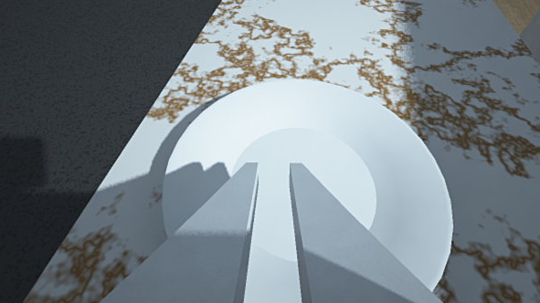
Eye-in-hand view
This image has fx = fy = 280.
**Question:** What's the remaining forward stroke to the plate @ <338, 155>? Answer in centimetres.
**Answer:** 7.1 centimetres

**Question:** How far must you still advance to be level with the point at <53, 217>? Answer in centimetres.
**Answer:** 3.1 centimetres

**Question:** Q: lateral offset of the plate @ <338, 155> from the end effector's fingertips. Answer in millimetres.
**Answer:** 50 millimetres to the right

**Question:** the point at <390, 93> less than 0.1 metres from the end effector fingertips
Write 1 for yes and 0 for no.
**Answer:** 0

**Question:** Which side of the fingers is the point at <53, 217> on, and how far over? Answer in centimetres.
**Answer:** 14.7 centimetres to the left

